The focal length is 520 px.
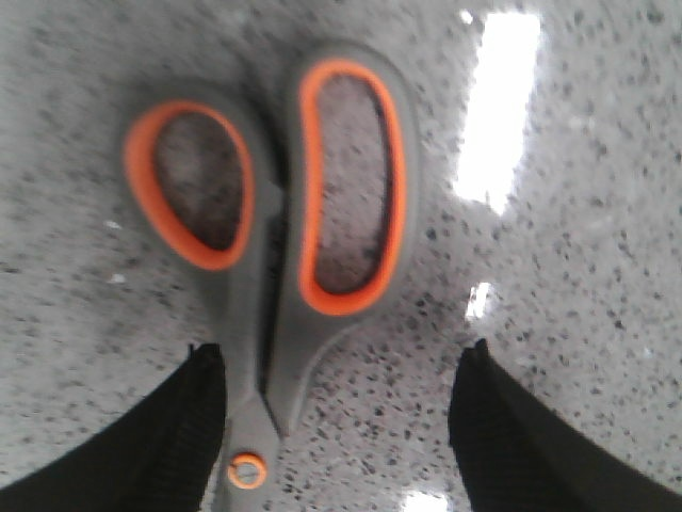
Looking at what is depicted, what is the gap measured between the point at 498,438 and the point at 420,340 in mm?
62

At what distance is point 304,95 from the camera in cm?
12.6

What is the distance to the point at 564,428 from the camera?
84 millimetres

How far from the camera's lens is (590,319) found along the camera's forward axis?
14.7cm

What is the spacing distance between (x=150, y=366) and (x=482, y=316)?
98 mm

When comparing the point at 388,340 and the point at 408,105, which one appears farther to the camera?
the point at 388,340

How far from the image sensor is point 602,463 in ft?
0.243

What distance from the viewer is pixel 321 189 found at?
0.136m

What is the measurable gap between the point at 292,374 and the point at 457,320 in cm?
4.9

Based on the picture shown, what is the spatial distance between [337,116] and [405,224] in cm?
3.4

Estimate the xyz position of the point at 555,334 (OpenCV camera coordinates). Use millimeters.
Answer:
(60, 28, 148)

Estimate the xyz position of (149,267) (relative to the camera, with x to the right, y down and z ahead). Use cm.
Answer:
(-5.5, 0.9, 15.0)

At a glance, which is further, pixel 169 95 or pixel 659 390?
pixel 659 390

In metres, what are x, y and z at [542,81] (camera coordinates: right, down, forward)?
(0.050, -0.038, 0.132)

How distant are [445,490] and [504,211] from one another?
0.088 metres

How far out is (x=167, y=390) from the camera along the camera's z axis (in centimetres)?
9.1

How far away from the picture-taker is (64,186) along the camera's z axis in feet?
0.476

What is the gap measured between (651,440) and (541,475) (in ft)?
0.351

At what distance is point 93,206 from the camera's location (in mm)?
146

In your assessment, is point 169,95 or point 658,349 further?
point 658,349

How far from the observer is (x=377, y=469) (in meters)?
0.162
